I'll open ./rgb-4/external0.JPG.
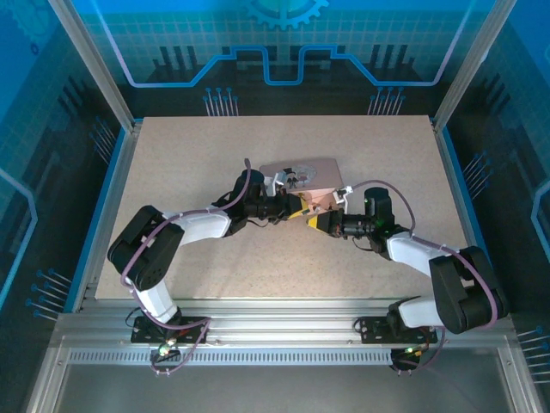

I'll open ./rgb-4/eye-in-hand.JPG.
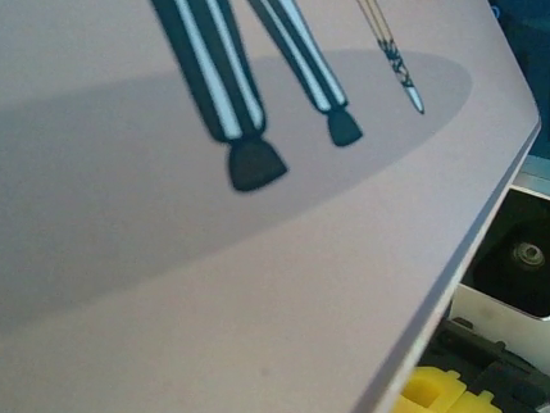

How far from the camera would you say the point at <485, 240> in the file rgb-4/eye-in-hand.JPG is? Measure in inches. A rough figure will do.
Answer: approximately 6 inches
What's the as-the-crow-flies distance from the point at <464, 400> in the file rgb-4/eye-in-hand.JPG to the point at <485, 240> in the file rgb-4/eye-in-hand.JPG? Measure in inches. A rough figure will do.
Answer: approximately 2 inches
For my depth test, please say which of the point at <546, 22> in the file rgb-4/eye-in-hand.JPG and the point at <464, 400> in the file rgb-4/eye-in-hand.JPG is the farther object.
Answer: the point at <546, 22> in the file rgb-4/eye-in-hand.JPG
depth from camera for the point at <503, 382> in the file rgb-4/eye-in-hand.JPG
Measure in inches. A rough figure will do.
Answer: approximately 6 inches
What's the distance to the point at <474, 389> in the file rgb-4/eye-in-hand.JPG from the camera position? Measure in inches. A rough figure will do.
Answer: approximately 6 inches
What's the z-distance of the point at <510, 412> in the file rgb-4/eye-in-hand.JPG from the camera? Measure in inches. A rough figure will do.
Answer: approximately 5 inches
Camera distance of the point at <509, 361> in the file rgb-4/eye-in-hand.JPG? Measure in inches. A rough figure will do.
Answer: approximately 6 inches
